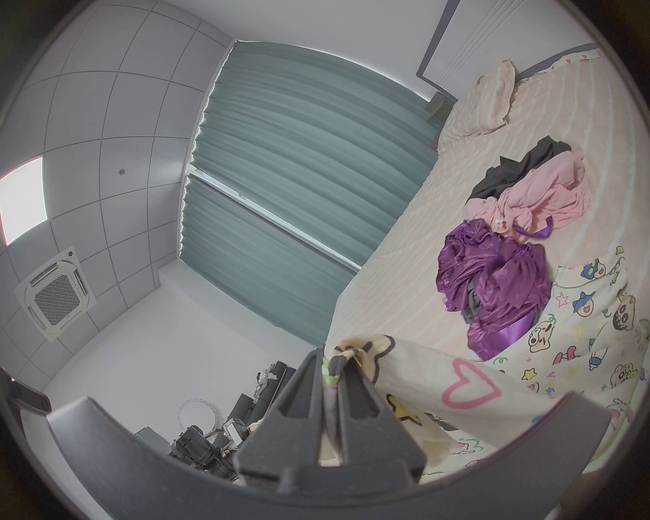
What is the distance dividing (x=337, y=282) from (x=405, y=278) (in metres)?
1.372

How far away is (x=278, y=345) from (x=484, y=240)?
2655mm

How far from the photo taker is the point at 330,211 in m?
1.710

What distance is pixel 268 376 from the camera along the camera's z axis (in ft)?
6.422

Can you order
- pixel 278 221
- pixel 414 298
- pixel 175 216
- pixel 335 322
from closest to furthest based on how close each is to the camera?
pixel 414 298 → pixel 335 322 → pixel 278 221 → pixel 175 216

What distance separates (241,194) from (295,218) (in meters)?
0.714

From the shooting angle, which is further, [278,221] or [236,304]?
[236,304]

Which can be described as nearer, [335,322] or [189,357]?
[335,322]

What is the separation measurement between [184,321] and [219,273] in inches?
37.48

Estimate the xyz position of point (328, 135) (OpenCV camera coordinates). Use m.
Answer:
(0.039, -1.143, 1.402)

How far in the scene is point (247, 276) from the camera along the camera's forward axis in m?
2.305

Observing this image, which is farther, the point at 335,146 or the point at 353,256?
the point at 353,256

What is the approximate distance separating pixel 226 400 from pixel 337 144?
322.3 cm

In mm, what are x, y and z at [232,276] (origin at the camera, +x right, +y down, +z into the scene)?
(-1340, 227, 2378)

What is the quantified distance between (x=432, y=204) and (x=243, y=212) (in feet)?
6.228

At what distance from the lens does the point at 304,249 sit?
6.400 ft

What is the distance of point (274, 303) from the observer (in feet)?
7.938

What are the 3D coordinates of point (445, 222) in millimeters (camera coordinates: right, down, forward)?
(479, -149, 603)

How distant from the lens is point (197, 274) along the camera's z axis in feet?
8.367

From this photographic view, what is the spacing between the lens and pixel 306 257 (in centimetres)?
199.5

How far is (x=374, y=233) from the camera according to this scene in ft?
5.596

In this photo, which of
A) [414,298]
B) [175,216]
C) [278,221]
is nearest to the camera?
[414,298]

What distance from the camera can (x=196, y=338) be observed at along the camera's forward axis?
2.105m
